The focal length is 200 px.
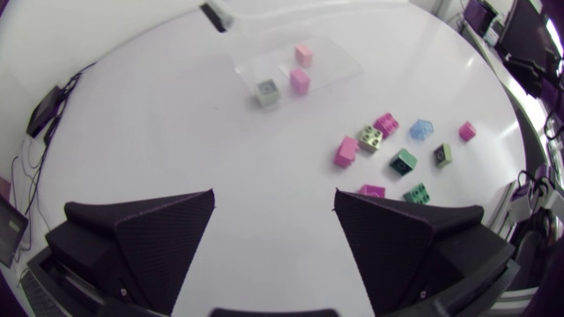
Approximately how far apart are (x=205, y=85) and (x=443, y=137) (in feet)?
1.556

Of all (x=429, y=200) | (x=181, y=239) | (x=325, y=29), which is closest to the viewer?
(x=181, y=239)

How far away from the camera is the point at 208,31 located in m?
0.440

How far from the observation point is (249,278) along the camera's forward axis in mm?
210

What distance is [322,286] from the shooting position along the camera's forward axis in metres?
0.201

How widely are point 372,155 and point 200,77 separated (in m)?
0.341

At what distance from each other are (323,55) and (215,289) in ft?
1.479

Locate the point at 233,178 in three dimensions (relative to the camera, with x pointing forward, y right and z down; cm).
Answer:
(27.1, -5.7, 4.8)

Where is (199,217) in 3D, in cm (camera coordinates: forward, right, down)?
(8.8, -3.6, 3.6)

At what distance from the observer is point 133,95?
14.02 inches

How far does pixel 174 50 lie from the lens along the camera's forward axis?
0.414m

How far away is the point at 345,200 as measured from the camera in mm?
93

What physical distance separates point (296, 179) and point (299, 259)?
108 millimetres

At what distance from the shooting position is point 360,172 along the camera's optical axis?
26.7cm

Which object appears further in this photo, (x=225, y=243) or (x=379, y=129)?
(x=379, y=129)

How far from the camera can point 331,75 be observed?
35.0cm

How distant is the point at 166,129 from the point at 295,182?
233 mm

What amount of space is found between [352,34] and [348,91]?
0.205 meters

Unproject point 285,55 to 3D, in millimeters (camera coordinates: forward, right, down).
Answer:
(236, 15, -112)

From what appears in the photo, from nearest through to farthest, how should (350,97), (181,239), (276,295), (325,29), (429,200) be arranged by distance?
(181,239)
(276,295)
(429,200)
(350,97)
(325,29)

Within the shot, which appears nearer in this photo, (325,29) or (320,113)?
(320,113)

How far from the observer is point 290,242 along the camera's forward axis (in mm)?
231

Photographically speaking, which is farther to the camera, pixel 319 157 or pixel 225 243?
pixel 319 157
